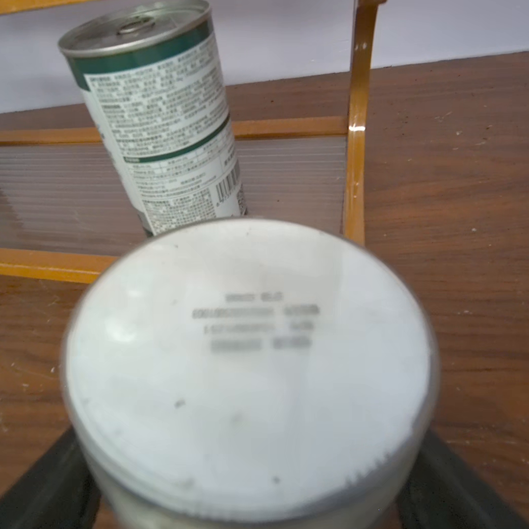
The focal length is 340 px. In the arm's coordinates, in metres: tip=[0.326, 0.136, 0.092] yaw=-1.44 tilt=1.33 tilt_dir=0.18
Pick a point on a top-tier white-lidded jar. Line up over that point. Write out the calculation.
Top-tier white-lidded jar: pixel (250, 364)
Going straight down, the gripper lands at: (236, 436)
Gap right in the picture ≈ 0.010 m
Gap up in the picture ≈ -0.002 m
Picture right, in the arm's axes = (cos(yaw), sin(yaw)) = (cos(-1.44), sin(-1.44)) = (0.130, -0.991)
Picture up, in the arm's axes = (-sin(yaw), cos(yaw)) = (0.991, 0.130)
Move = gap right × picture right + gap up × picture up = 0.010 × (0.130, -0.991) + (-0.002) × (0.991, 0.130) = (-0.001, -0.010) m
New position = tip + move = (0.326, 0.136) + (-0.001, -0.010) = (0.325, 0.126) m
Length of the move = √((-0.001)² + (-0.010)²) = 0.010 m
Lined up to begin with (within 0.02 m)? 0.010 < 0.02, so yes
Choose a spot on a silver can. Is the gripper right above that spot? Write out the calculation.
Silver can: pixel (142, 56)
Going straight down, the gripper lands at: (236, 436)
Gap right in the picture ≈ -0.029 m
Gap up in the picture ≈ 0.122 m
Picture right, in the arm's axes = (cos(yaw), sin(yaw)) = (cos(-1.44), sin(-1.44)) = (0.130, -0.991)
Picture up, in the arm's axes = (-sin(yaw), cos(yaw)) = (0.991, 0.130)
Move = gap right × picture right + gap up × picture up = -0.029 × (0.130, -0.991) + 0.122 × (0.991, 0.130) = (0.117, 0.045) m
New position = tip + move = (0.326, 0.136) + (0.117, 0.045) = (0.443, 0.181) m
Length of the move = √(0.117² + 0.045²) = 0.125 m
Lined up (within 0.02 m)? 0.125 ≥ 0.02, so no
